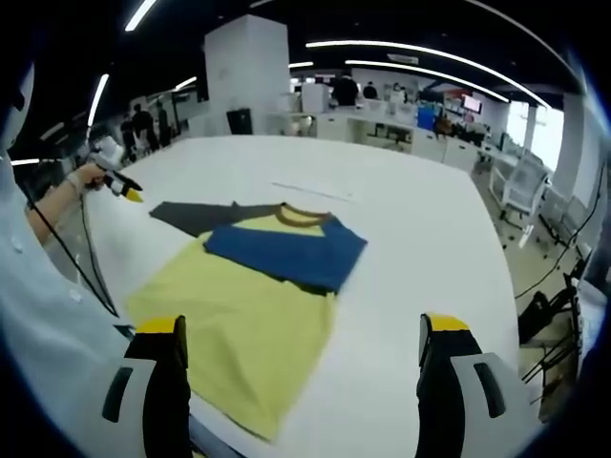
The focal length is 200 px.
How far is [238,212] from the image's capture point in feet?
1.681

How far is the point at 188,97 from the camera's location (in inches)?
155.02

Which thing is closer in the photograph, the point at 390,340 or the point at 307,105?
the point at 390,340

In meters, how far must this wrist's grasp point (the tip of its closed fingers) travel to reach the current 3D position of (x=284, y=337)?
0.161

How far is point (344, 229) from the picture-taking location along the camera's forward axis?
17.04 inches

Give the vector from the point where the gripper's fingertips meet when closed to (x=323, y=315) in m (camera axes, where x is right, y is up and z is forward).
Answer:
(0.020, -0.070, 0.150)

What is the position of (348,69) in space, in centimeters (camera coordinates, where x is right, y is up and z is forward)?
(146.5, 502.1, 472.8)

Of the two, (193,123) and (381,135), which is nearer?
(193,123)

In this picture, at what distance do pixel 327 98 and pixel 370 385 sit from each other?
9.320 feet

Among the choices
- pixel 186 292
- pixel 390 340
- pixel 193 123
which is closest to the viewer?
pixel 390 340

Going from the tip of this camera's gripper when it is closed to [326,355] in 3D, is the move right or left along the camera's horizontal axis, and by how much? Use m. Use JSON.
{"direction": "right", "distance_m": 0.022}

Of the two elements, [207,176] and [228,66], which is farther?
[228,66]

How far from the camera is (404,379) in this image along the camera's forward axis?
0.186 meters

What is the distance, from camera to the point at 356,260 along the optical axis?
14.19 inches

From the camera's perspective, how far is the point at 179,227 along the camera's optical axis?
0.475 meters

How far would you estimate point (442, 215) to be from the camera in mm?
466

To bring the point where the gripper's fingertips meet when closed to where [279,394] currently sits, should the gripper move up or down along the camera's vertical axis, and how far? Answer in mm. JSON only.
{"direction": "down", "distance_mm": 147}

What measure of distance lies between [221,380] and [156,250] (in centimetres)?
35.9

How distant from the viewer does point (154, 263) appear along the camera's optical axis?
1.210 feet

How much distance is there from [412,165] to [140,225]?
1072mm

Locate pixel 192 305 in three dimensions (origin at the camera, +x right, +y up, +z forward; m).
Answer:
(-0.186, -0.129, 0.291)

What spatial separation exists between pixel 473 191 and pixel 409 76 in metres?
6.077

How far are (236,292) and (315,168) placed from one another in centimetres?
54.9

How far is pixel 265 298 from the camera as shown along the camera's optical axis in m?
0.306

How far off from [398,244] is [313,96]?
7.913 feet

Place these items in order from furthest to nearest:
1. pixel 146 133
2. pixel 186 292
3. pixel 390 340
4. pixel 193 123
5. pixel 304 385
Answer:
pixel 146 133, pixel 193 123, pixel 186 292, pixel 390 340, pixel 304 385

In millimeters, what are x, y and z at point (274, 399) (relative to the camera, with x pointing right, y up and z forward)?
(-33, -206, 180)
